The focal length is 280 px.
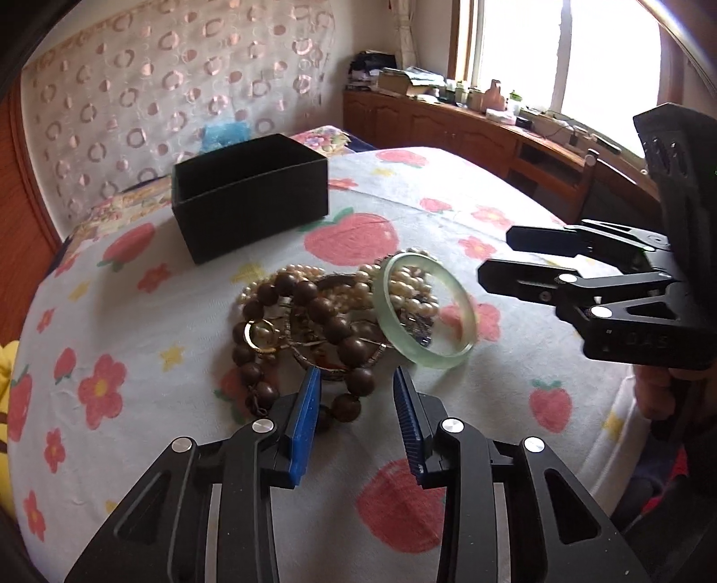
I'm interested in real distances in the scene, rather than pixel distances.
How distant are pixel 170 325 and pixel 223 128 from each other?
2.016 metres

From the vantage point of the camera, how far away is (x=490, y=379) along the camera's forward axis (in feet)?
0.465

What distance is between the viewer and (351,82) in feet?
5.493

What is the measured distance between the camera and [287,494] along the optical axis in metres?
0.100

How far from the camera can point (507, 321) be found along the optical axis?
0.170m

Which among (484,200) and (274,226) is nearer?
(274,226)

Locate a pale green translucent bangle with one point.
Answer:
(424,309)

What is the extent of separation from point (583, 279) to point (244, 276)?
20.6cm

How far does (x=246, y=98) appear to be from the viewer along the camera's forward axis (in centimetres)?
143.6

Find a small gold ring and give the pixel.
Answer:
(262,337)

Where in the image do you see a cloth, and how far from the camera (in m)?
[448, 202], 0.274 m

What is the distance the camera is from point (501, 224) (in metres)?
0.254

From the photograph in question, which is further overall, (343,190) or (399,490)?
(343,190)

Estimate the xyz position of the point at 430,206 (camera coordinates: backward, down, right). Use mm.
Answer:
(-265, -102, 74)

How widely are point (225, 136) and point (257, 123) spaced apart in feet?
0.859

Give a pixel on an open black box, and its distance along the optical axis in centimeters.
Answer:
(251,197), 18.5 centimeters

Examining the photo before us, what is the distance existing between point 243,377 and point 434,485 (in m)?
0.104

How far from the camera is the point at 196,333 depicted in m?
0.154

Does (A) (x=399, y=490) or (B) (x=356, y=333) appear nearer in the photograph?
(A) (x=399, y=490)

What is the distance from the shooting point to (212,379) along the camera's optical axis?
0.136 meters

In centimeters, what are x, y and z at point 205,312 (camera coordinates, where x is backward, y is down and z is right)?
(-16.6, 0.5, -10.3)
